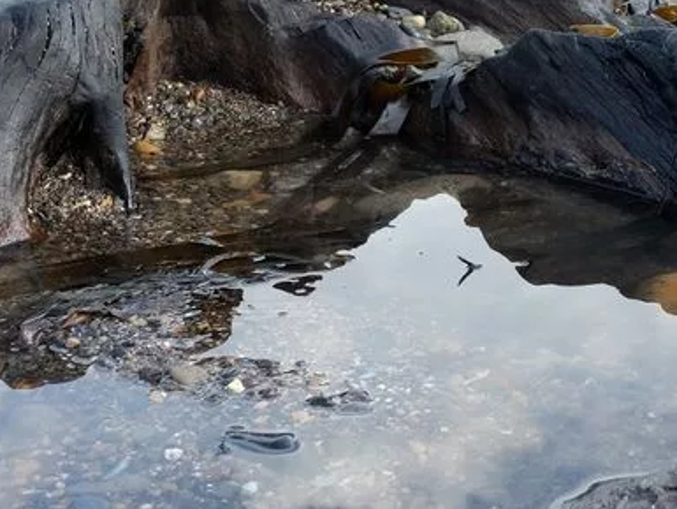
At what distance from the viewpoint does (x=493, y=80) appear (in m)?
4.70

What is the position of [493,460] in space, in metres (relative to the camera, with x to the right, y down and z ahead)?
(0.31, 0.40, 2.93)

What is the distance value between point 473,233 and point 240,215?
662 millimetres

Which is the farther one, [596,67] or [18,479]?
[596,67]

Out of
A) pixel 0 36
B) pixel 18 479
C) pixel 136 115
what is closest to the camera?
pixel 18 479

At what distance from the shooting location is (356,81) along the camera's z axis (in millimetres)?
4953

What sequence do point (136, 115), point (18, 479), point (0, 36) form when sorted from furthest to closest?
1. point (136, 115)
2. point (0, 36)
3. point (18, 479)

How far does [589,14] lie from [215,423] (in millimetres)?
3109

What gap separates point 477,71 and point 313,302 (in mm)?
1345

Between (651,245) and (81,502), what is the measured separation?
1782 millimetres

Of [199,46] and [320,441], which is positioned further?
[199,46]

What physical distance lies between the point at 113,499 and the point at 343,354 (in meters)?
0.72

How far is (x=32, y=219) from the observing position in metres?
4.11

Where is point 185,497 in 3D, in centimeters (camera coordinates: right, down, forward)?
(-27, 44, 284)

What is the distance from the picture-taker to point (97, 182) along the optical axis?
4302 millimetres

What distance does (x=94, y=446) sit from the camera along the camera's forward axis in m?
3.04

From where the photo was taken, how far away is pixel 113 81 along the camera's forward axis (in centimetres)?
438

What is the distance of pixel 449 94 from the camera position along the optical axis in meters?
4.75

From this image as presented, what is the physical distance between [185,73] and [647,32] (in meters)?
1.60

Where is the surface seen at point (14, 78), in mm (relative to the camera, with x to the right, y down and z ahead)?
(-849, -475, 4105)

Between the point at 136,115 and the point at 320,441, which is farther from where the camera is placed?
the point at 136,115

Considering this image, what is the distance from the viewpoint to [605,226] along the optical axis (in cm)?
413
